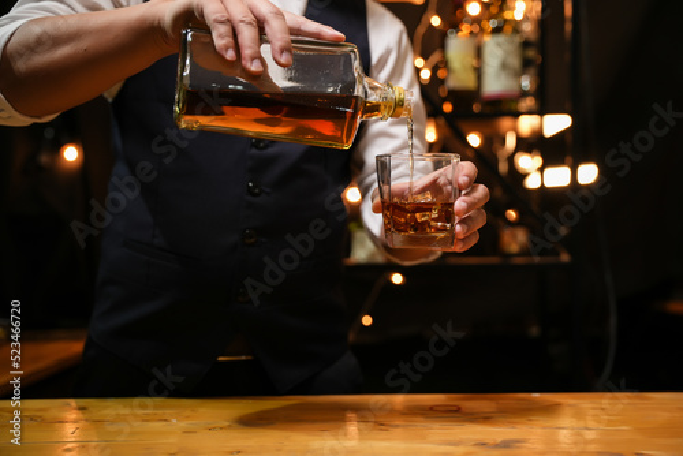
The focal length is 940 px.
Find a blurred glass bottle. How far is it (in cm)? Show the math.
Location: (282, 94)
Endpoints: (178, 86), (410, 103)
Size in the image = √((410 − 178)² + (103 − 86)²) = 233 px
Physical size ≈ 24.5 cm
Distance from the camera = focal length × physical size / size in the image = 940 × 24.5 / 233 = 98.8 cm
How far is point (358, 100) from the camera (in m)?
1.01
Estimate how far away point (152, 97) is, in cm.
126.7
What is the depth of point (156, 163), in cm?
126.2
